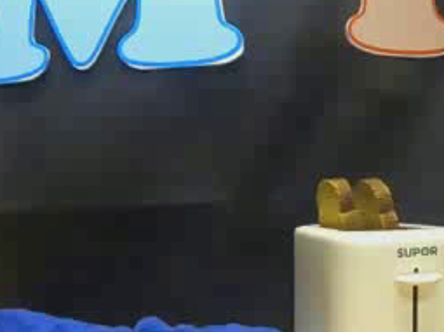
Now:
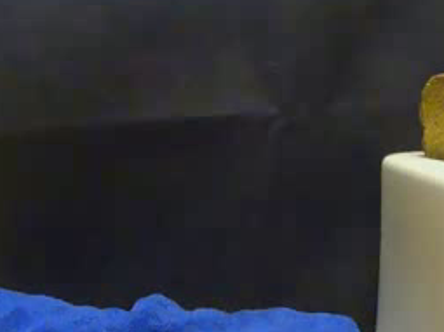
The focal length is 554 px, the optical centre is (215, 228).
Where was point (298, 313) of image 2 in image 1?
[244, 326]
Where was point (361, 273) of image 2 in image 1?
[283, 301]
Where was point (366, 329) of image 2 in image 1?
[287, 330]
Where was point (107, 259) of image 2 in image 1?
[116, 293]
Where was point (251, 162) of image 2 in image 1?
[213, 230]
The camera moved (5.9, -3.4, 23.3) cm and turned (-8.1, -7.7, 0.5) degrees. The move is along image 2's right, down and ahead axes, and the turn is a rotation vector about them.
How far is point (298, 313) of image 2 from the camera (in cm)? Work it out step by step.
Same point in image 1: (244, 326)
Lens distortion: too large to triangulate
Depth by eye: about 40.7 cm
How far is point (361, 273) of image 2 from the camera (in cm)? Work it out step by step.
Same point in image 1: (283, 301)
Lens distortion: too large to triangulate
Depth by eye: about 41.3 cm
